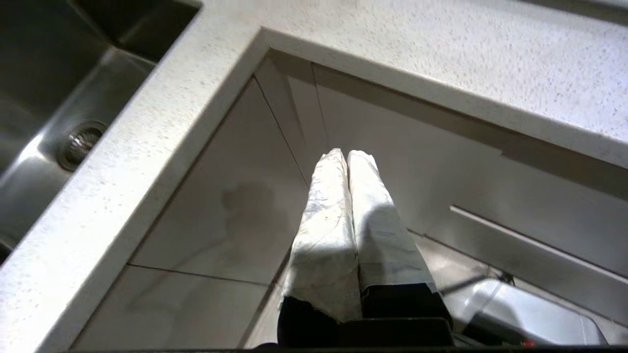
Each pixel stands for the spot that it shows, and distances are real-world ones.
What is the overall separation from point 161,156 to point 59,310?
7.50 inches

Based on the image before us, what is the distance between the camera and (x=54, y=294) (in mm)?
340

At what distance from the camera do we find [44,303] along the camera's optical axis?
0.338m

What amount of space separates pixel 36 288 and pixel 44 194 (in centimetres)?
43.8

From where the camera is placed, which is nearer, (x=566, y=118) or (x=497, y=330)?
(x=566, y=118)

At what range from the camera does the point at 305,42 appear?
41.1 cm

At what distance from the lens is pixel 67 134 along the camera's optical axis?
719mm

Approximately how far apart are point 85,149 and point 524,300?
3.615 feet

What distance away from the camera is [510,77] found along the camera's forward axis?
0.340 meters

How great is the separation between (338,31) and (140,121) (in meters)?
0.271

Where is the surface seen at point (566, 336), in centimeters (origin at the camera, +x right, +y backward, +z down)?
(60.9, -76.4, 37.6)

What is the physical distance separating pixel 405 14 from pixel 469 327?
769 millimetres

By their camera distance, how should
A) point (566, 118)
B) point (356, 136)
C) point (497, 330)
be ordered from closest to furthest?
point (566, 118)
point (356, 136)
point (497, 330)

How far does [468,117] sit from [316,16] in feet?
0.765

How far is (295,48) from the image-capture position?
0.432 metres

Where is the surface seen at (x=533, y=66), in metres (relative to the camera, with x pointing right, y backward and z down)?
(0.236, -0.340, -0.121)

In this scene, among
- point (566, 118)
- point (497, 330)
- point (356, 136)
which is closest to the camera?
point (566, 118)

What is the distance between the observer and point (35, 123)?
70.9 centimetres

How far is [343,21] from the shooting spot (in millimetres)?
408

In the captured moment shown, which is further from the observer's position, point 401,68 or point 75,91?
point 75,91

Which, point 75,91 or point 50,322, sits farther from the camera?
point 75,91

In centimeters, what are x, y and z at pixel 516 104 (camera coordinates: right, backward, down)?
(21.1, -33.0, -7.8)

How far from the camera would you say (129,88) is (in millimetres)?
742
